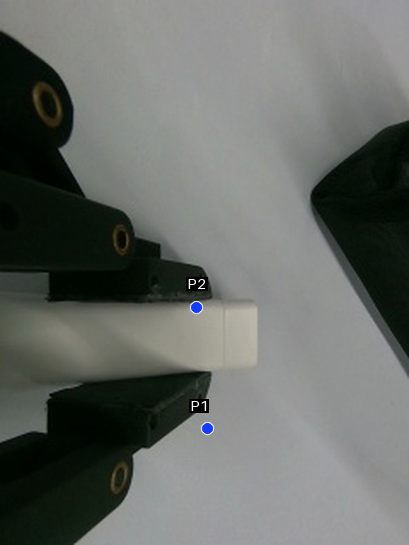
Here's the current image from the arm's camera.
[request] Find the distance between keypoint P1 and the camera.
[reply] 12.2cm
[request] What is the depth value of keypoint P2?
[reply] 9.7cm
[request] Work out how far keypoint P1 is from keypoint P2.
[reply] 5.0cm
